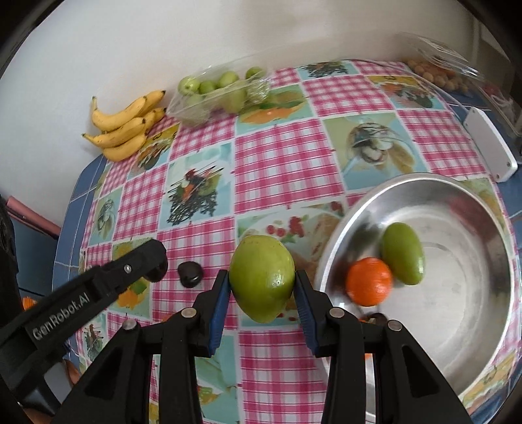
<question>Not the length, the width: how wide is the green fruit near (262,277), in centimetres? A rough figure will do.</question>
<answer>4 centimetres</answer>
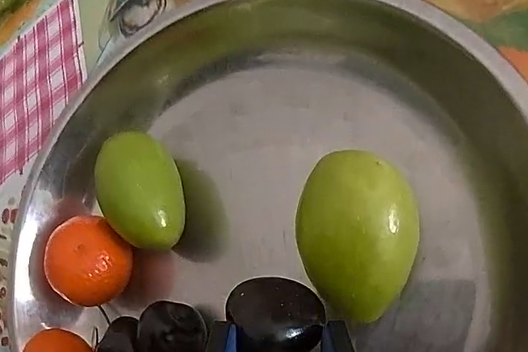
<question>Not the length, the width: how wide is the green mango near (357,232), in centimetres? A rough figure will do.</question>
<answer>4 centimetres</answer>
